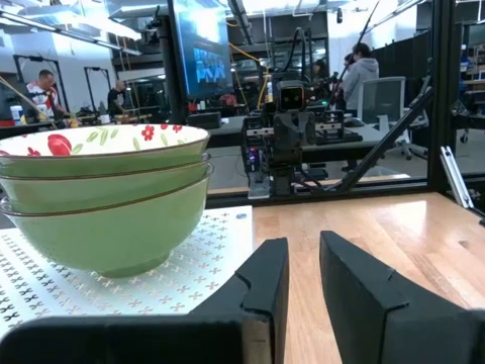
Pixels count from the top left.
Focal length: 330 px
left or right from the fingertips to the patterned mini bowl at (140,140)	left
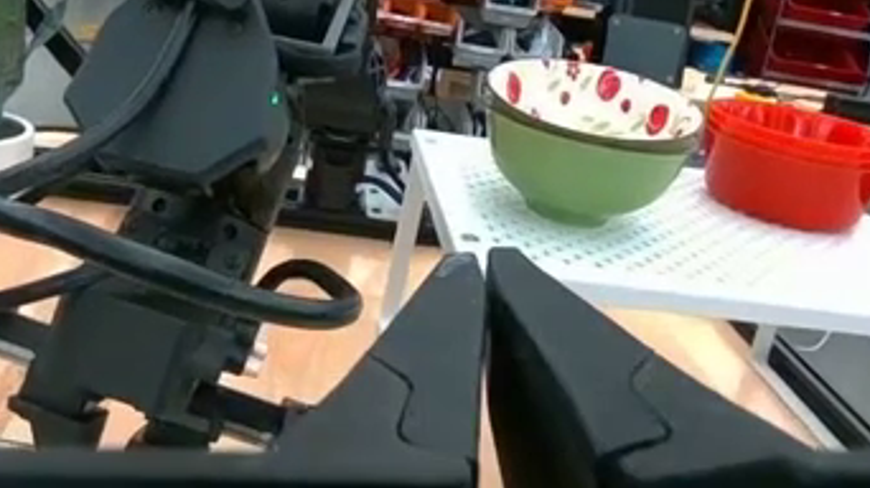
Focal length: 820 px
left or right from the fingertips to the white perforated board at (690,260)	right
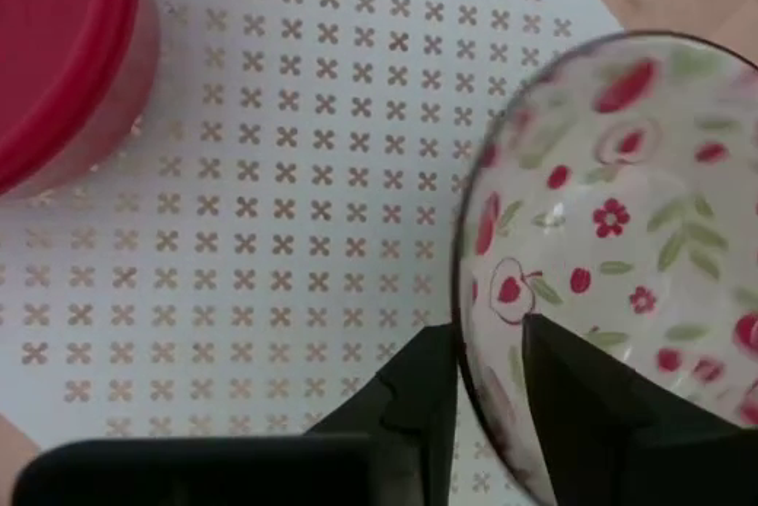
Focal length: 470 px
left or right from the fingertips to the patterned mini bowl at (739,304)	right
